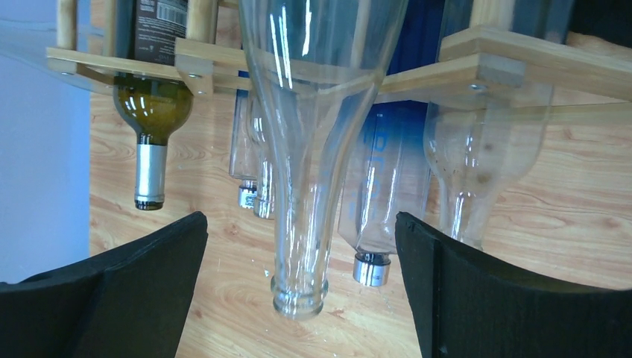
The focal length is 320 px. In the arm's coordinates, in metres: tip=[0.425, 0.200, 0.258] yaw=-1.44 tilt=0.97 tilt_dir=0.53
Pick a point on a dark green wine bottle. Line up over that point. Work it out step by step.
Dark green wine bottle: at (153, 111)
Spot straight below the gripper: (314, 216)
Gap right in the picture ~ -0.207 m
Gap up in the picture ~ 0.082 m
Picture right, in the arm's axes = (cos(yaw), sin(yaw)) = (cos(-1.44), sin(-1.44)) = (0.130, -0.991)
Picture up, in the arm's axes = (-sin(yaw), cos(yaw)) = (0.991, 0.130)
Move = gap right * picture right + gap up * picture up = -0.207 * (0.130, -0.991) + 0.082 * (0.991, 0.130) = (0.054, 0.216) m
New position = tip + move = (0.425, 0.200) + (0.054, 0.216) = (0.479, 0.416) m
Length of the move = sqrt(0.054**2 + 0.216**2) = 0.223 m
Lined up before the move (within 0.02 m)? 0.223 >= 0.02, so no
